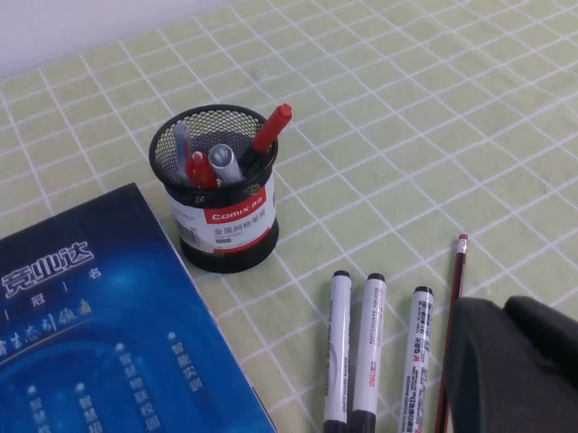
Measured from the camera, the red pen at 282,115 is 35.5 centimeters away.
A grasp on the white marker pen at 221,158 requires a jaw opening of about 1.4 centimeters.
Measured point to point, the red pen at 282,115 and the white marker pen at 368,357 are 17.1 centimeters apart.
